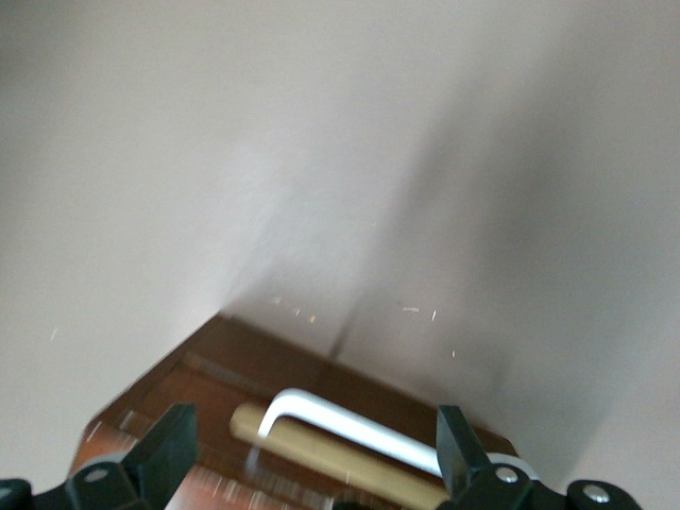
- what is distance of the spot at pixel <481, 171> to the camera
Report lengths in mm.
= 397
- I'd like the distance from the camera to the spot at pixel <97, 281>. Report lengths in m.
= 0.439
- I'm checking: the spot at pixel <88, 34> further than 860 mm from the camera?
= No.
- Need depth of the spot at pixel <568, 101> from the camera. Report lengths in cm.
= 38.1
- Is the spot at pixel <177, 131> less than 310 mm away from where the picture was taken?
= No.
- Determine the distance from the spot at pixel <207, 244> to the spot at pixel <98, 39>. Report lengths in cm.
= 22.4
